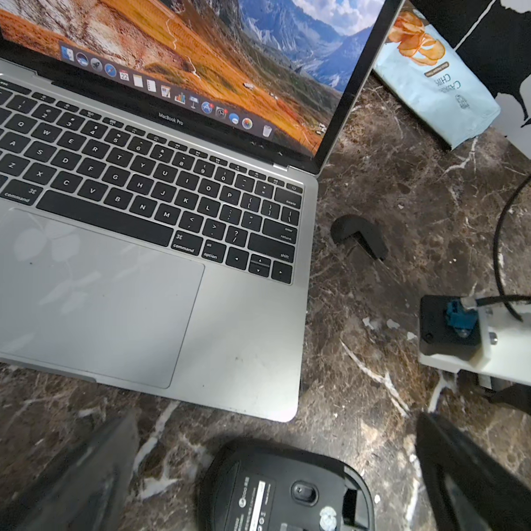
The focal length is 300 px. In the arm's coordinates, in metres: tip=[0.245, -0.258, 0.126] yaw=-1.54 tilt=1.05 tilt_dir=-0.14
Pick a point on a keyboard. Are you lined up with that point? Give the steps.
Keyboard: at (33, 150)
Spot straight below the gripper: (224, 439)
Gap right in the picture ≈ -0.165 m
Gap up in the picture ≈ 0.178 m
Picture right, in the arm's axes = (cos(yaw), sin(yaw)) = (cos(-1.54), sin(-1.54)) = (0.031, -1.000)
Picture up, in the arm's axes = (-sin(yaw), cos(yaw)) = (1.000, 0.031)
Move = gap right × picture right + gap up × picture up = -0.165 × (0.031, -1.000) + 0.178 × (1.000, 0.031) = (0.173, 0.171) m
Goal = tip + move = (0.245, -0.258) + (0.173, 0.171) = (0.418, -0.087) m
Length of the move = √(0.173² + 0.171²) = 0.243 m
Lined up (within 0.02 m)? 0.243 ≥ 0.02, so no
